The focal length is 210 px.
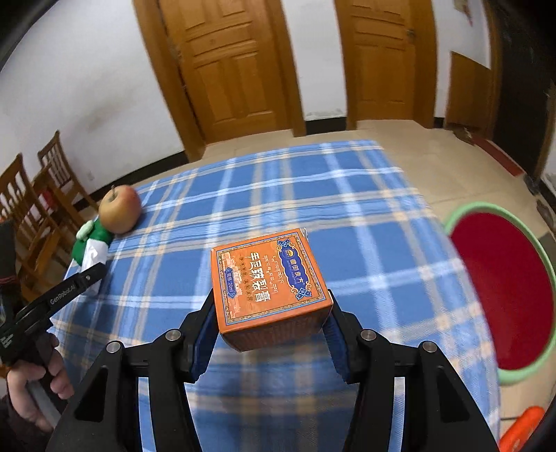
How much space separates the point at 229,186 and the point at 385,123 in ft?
6.356

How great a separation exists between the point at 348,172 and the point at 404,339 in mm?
203

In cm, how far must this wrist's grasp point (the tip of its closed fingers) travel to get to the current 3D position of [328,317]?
4.6

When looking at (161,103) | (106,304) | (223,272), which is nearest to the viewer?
(223,272)

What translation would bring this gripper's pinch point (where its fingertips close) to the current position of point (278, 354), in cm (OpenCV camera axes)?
(0.2, 4.4, 0.4)

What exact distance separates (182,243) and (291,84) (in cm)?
151.8

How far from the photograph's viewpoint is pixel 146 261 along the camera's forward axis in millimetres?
216

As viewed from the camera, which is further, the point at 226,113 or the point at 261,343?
the point at 226,113

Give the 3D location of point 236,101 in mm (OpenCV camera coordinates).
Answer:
(-310, -1132, 1507)

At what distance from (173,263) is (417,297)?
0.754ft

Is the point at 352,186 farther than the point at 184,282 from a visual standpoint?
Yes

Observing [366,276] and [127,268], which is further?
[127,268]

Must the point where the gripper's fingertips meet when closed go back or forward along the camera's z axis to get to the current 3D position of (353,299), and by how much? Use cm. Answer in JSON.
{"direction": "forward", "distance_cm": 2.0}

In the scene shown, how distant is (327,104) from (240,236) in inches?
63.24

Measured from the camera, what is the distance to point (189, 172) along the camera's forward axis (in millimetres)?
333

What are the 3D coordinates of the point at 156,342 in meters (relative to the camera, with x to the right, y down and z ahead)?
(-0.044, 0.040, 0.065)

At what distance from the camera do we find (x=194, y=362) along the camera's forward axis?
2.51 inches

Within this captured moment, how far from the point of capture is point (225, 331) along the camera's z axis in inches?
2.97

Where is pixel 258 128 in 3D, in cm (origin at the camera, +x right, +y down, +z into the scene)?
(-13.4, -94.9, 169.5)

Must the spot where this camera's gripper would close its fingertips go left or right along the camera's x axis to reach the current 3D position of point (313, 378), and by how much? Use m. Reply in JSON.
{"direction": "right", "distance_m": 0.025}

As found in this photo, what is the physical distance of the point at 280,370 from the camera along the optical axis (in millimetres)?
125

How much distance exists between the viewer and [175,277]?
0.193 m

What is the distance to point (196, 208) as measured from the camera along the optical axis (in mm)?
259

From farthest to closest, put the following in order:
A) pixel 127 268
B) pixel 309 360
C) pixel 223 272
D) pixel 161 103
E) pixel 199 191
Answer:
pixel 161 103, pixel 199 191, pixel 127 268, pixel 309 360, pixel 223 272

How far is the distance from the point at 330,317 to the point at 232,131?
6.344ft

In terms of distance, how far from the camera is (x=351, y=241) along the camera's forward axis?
0.184 metres

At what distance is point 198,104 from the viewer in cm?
150.7
